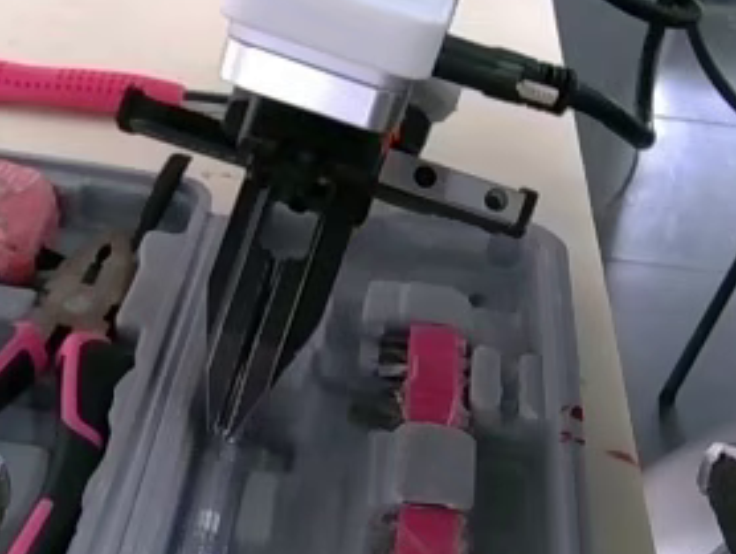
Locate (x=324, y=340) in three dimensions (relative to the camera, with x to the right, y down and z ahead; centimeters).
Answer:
(-1.4, 2.0, 32.5)

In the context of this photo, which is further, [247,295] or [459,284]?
[459,284]

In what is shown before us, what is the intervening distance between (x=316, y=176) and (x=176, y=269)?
79 millimetres

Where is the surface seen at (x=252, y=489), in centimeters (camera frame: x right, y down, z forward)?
(-3.1, 5.7, 27.7)

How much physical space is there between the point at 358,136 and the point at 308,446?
0.286 ft

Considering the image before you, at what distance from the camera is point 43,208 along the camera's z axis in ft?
1.16

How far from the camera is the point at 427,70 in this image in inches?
9.08

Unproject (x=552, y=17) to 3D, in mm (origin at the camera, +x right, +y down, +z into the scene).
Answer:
(91, -130, 554)

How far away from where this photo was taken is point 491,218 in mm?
288

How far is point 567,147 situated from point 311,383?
19.6 cm

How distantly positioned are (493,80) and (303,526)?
122mm

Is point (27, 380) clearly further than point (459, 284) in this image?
No

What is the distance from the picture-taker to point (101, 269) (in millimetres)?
336

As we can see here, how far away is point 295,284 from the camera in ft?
0.94

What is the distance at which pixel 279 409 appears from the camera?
300 mm

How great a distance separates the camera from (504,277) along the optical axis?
0.36 meters

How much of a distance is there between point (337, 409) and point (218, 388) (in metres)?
0.04

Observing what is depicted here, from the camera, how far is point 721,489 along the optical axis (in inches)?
4.18

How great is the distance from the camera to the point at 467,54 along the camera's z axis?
0.851ft

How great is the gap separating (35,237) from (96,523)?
0.423 feet
